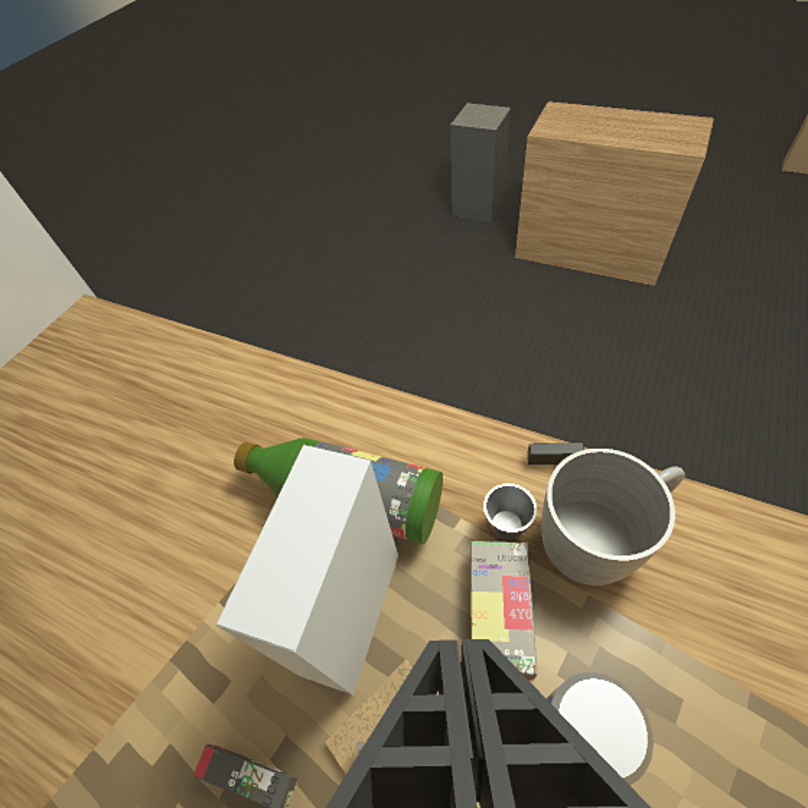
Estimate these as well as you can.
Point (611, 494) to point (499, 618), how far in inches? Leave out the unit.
6.1
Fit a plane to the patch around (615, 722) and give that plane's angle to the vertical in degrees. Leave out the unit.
90
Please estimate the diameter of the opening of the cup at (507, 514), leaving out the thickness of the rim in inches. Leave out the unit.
1.6
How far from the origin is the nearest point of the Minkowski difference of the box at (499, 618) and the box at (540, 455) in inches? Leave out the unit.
3.7
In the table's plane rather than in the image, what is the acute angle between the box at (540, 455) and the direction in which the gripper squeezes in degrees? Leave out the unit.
3
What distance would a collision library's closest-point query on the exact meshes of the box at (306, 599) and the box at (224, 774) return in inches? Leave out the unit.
2.4
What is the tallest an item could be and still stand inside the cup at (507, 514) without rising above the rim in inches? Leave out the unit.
1.5
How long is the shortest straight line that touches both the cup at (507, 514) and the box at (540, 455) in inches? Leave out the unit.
2.0
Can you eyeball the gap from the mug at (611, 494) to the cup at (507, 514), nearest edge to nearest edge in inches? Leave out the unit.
0.2
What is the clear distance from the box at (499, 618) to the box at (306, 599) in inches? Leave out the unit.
2.6
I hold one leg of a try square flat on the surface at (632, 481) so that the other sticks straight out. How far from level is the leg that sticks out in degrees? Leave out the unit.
2
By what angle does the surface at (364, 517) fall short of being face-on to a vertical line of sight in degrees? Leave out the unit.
90
